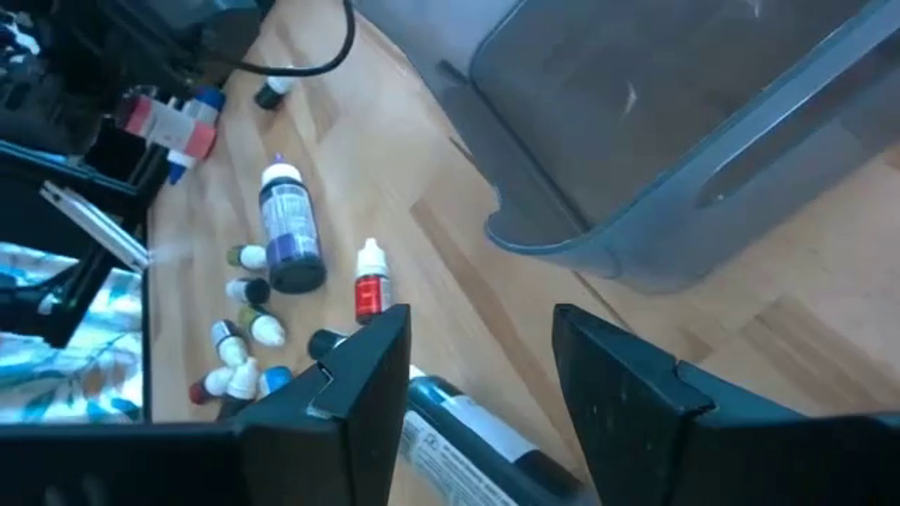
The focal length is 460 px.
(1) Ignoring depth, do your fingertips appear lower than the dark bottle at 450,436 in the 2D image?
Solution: No.
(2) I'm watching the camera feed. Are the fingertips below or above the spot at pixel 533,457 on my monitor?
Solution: The fingertips appear above the spot at pixel 533,457 in the image.
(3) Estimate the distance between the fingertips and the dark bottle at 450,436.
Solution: About 2.7 inches straight-line.
